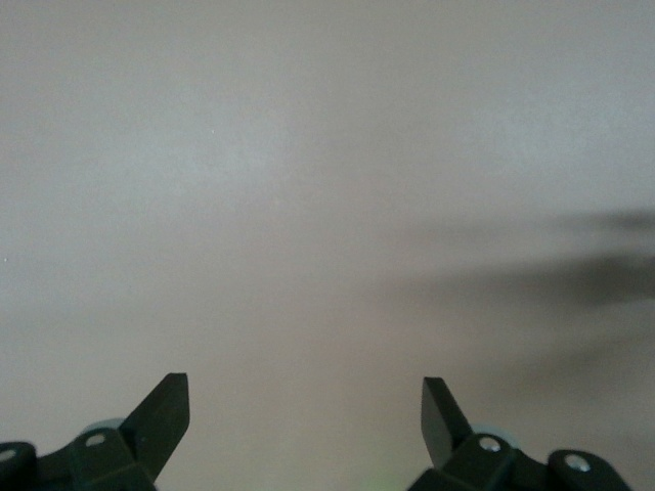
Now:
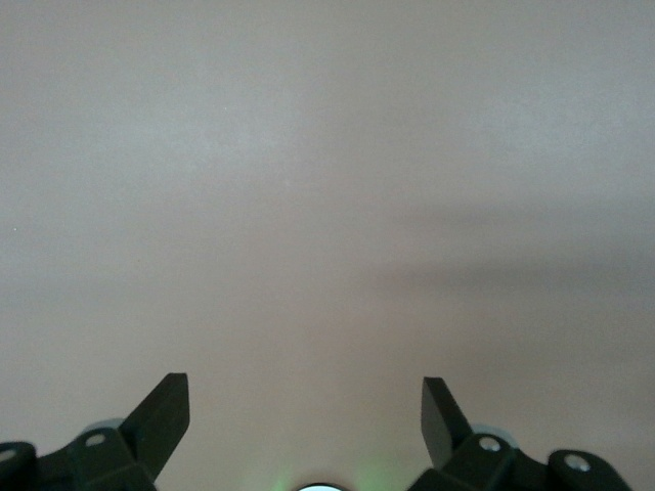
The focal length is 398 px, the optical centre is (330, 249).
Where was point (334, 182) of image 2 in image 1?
[324, 200]
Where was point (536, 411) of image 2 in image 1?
[544, 426]
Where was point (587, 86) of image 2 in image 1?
[573, 93]
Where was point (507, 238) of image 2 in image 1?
[502, 249]
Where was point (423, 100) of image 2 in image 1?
[409, 114]
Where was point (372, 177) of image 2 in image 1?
[362, 193]
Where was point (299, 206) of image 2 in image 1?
[290, 225]
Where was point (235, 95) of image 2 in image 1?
[222, 117]
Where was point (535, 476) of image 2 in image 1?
on the gripper
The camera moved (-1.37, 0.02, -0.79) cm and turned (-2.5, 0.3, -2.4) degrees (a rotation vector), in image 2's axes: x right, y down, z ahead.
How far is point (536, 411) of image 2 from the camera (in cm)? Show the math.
Match in image 1: (544, 426)
Lens distortion: small
Corrected for the turn = (544, 426) rotated by (2.5, -0.3, 2.4) degrees = (530, 414)
Disparity in x = 530 − 536 = -6 px, too small to triangulate
Depth ≈ 64.8 cm
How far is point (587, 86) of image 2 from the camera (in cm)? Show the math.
Match in image 1: (573, 93)
Lens distortion: small
Corrected for the turn = (573, 93) rotated by (2.5, -0.3, 2.4) degrees = (581, 84)
Disparity in x = 581 − 587 = -6 px, too small to triangulate
Depth ≈ 55.4 cm
